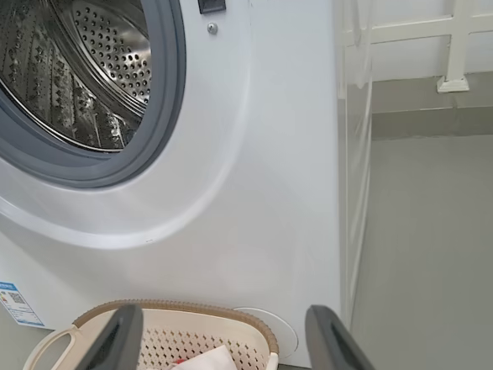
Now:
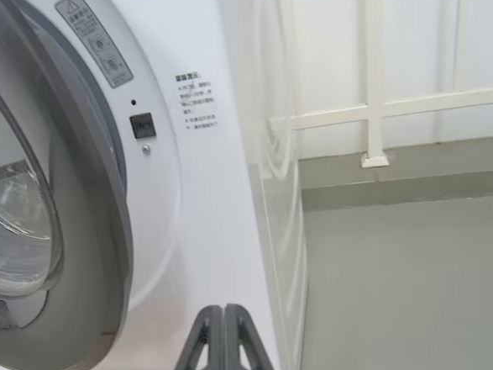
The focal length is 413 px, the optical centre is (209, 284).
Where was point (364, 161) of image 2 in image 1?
[440, 85]
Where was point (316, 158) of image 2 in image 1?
[385, 81]
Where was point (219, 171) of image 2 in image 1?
[300, 54]
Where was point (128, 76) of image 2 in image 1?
out of view
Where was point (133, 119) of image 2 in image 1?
out of view
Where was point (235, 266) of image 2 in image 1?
[305, 177]
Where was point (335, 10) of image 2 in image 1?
out of view
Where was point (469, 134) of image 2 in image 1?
out of view
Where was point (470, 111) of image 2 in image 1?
out of view
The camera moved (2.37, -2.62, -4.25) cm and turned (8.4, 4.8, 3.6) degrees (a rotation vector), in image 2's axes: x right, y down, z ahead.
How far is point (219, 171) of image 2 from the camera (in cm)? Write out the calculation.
Same point in image 1: (300, 54)
Lens distortion: small
With the camera's turn undone = (300, 54) rotated by (-8.4, -4.8, -3.6) degrees = (248, 126)
Disparity in y = 126 − 171 = -45 px
Pixels from centre = 126 − 284 = -158 px
Depth = (focal length × move down − pixels from centre × move ahead) ÷ disparity = (413 × (-2.62) − (-158) × (-4.25)) ÷ (-45) = (-1082.06 − 671.5) ÷ (-45) = -1753.56 ÷ (-45) = 39.0 cm
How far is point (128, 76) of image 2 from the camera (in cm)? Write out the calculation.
Same point in image 1: out of view, so can't triangulate
Depth by eye ≈ 37.6 cm
